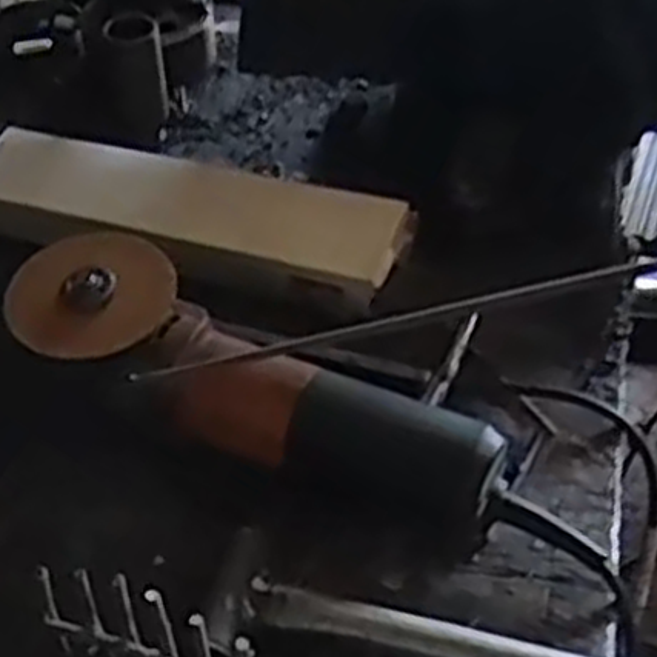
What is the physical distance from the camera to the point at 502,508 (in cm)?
60.6

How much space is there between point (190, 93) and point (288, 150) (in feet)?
0.328

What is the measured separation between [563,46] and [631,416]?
0.845 feet

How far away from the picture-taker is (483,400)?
687 mm

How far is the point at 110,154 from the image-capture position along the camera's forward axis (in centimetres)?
79.8

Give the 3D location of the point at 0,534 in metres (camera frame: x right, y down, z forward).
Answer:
(-0.186, 0.117, 0.629)

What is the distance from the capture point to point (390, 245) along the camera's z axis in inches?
28.73

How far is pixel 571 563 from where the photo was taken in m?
0.597

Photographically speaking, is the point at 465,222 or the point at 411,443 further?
the point at 465,222

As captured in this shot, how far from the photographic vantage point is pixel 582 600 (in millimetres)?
584

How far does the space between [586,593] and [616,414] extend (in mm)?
125

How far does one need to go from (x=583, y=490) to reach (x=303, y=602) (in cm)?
17.9

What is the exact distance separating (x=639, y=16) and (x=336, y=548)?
0.403 meters

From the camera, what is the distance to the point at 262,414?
618mm

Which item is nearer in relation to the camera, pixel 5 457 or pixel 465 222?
pixel 5 457

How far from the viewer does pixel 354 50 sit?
32.36 inches

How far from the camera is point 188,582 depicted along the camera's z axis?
591 millimetres

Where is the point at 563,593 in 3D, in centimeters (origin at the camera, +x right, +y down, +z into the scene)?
(11.9, 13.5, 59.0)

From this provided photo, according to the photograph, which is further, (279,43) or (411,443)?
(279,43)

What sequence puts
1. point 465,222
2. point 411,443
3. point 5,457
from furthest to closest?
point 465,222
point 5,457
point 411,443

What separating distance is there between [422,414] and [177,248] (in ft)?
0.739

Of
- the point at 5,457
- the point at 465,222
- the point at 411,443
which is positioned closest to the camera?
the point at 411,443

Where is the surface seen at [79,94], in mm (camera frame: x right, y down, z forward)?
(-204, -190, 935)
